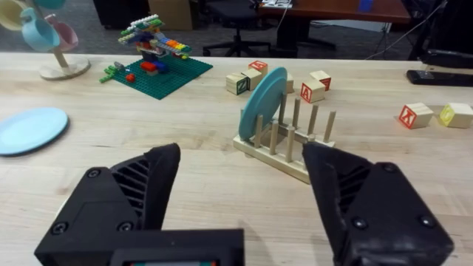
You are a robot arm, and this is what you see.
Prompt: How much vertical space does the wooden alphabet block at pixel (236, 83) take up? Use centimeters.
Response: 3.1 cm

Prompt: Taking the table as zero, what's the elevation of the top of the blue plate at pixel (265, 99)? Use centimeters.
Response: 11.4 cm

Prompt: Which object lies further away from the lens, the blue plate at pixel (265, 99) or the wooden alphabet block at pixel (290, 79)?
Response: The wooden alphabet block

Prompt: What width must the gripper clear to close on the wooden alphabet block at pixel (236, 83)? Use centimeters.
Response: 4.4 cm

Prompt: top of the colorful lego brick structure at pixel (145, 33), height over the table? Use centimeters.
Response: 9.8 cm

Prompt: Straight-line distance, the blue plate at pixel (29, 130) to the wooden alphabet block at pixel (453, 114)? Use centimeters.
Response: 68.0 cm

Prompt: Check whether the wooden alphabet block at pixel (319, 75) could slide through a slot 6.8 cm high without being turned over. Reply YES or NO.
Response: YES

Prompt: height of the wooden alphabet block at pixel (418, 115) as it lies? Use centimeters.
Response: 3.0 cm

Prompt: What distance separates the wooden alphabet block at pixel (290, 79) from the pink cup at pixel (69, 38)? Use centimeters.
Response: 48.8 cm

